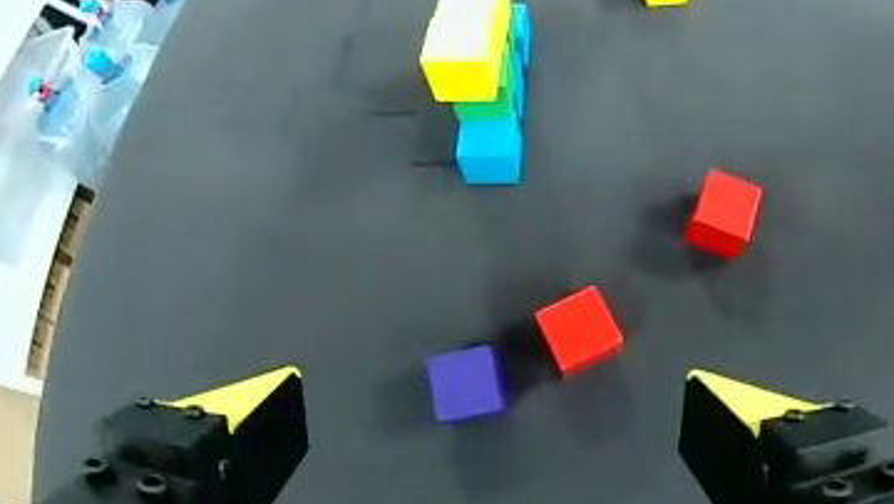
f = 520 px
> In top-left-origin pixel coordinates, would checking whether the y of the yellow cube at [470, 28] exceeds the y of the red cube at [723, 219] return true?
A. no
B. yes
A
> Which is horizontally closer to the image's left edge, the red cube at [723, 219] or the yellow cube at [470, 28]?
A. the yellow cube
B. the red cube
A
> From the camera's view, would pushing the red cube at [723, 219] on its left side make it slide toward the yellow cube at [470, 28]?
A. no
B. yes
A
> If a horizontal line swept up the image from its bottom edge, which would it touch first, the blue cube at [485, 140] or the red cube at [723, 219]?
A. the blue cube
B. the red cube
B
